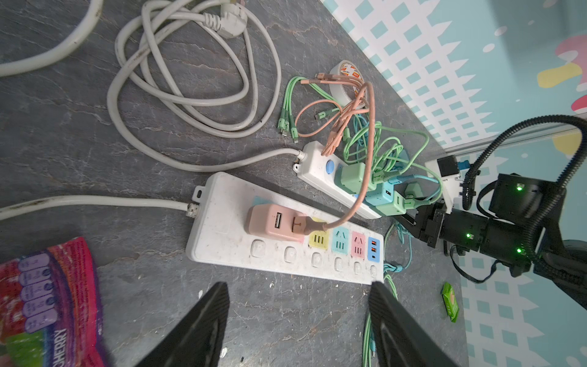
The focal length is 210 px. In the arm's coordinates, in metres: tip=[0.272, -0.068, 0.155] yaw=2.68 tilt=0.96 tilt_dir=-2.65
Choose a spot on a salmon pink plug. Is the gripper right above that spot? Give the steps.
Salmon pink plug: at (270, 223)
Going straight down, the gripper lands at: (204, 264)
Error right in the picture ~ 0.027 m
Error up in the picture ~ 0.035 m
Picture right, in the arm's axes = (cos(yaw), sin(yaw)) = (cos(2.68), sin(2.68)) = (-0.895, 0.445)
Picture up, in the arm's axes = (-sin(yaw), cos(yaw)) = (-0.445, -0.895)
Move = error right * picture right + error up * picture up = 0.027 * (-0.895, 0.445) + 0.035 * (-0.445, -0.895) = (-0.040, -0.019) m
Target = tip + move = (0.272, -0.068) + (-0.040, -0.019) = (0.232, -0.087) m
Distance to move = sqrt((-0.040)**2 + (-0.019)**2) = 0.044 m
Lined up (within 0.02 m)? 0.044 >= 0.02, so no
